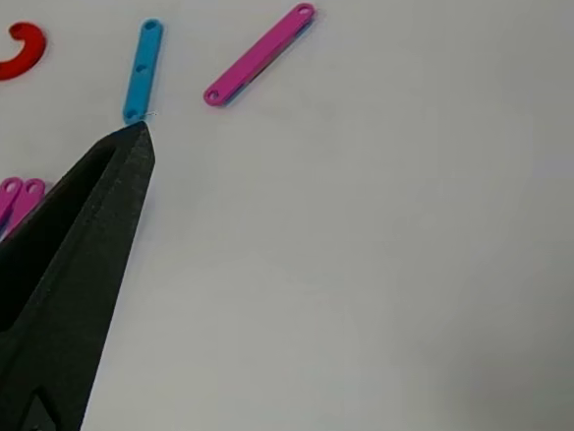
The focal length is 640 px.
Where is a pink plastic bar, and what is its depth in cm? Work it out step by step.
Location: (280, 34)
Endpoints: (208, 104), (313, 6)
Apparent size = √((313 - 208)² + (104 - 6)²) = 144 px
Real size ≈ 12.7 cm
Distance from the camera = focal length × real size / apparent size = 640 × 12.7 / 144 = 56.4 cm
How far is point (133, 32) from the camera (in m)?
0.598
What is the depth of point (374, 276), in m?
0.433
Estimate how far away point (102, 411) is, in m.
0.411
